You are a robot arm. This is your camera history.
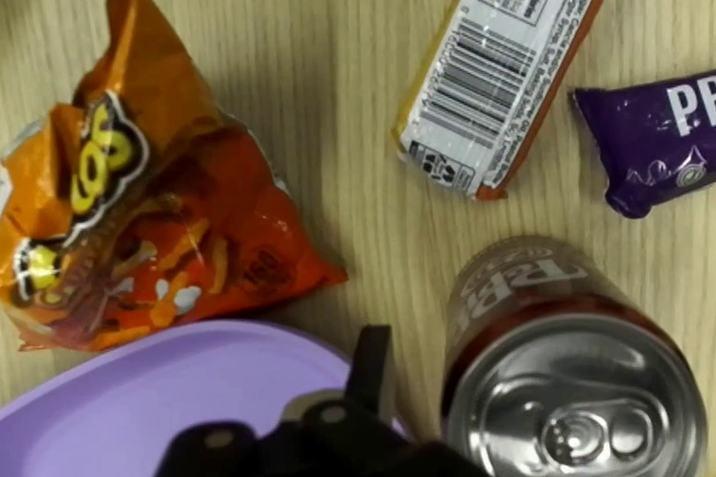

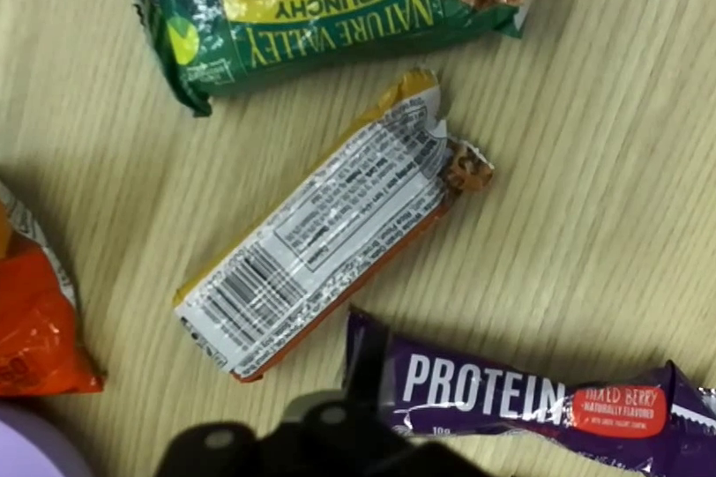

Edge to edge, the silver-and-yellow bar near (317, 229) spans 0.038 m.
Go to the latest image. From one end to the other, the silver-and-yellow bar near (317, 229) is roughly 0.116 m.
